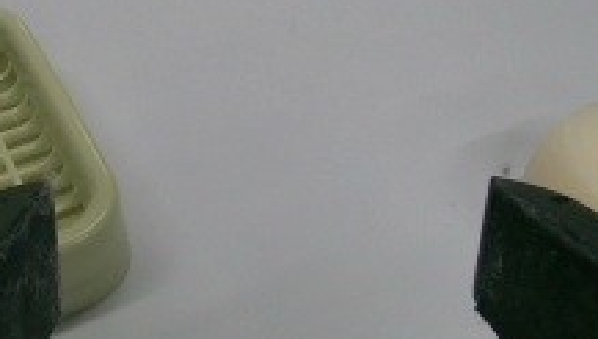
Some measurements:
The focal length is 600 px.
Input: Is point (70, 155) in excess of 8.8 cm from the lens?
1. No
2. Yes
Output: 2
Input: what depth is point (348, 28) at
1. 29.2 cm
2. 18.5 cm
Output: 1
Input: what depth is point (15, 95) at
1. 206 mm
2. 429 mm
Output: 1
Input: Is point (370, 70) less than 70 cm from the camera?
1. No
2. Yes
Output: 2
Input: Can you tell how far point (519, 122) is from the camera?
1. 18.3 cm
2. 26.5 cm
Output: 2
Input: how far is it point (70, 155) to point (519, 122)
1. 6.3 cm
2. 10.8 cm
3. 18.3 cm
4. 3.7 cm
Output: 3
